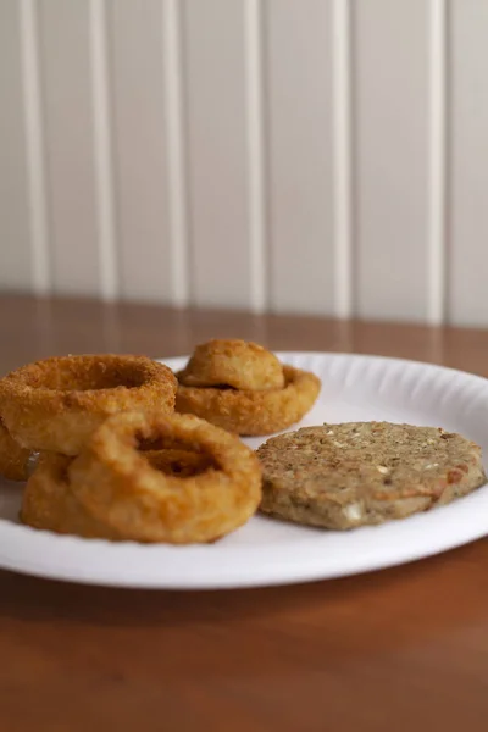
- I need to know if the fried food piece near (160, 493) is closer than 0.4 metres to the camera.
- no
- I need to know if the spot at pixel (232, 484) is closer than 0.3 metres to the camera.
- no
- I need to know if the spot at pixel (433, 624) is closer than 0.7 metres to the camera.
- yes
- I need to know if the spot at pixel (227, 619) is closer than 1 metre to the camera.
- yes
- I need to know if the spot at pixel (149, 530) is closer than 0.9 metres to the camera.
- yes
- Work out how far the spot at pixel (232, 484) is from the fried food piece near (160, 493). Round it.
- 3 centimetres
